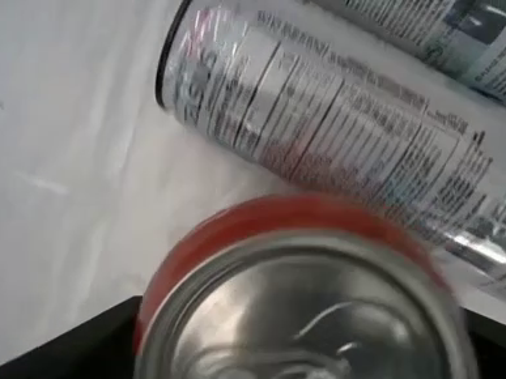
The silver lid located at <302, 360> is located 0.038 m from the end effector's fingertips.
